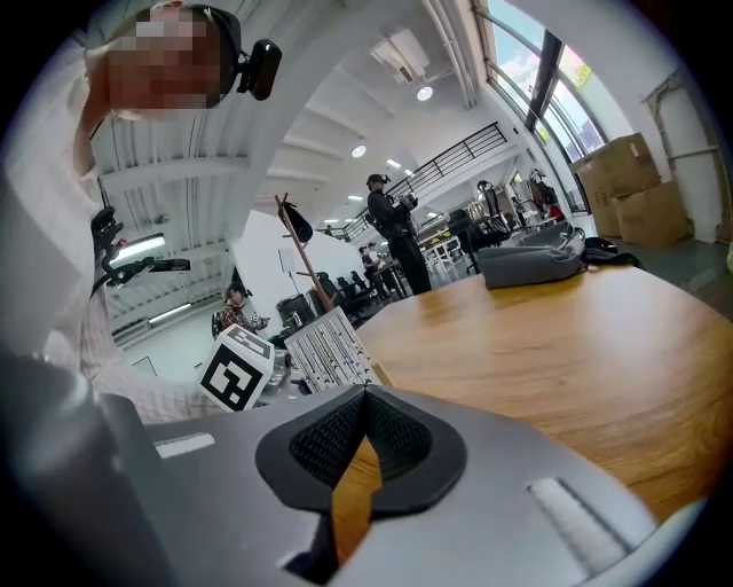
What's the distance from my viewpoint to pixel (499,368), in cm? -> 21.5 centimeters
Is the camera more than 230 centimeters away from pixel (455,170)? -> yes
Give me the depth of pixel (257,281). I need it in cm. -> 278.3 centimeters
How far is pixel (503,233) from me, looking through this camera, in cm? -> 183.5 centimeters
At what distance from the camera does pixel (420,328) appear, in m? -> 0.520 meters
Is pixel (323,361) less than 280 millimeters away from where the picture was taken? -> yes
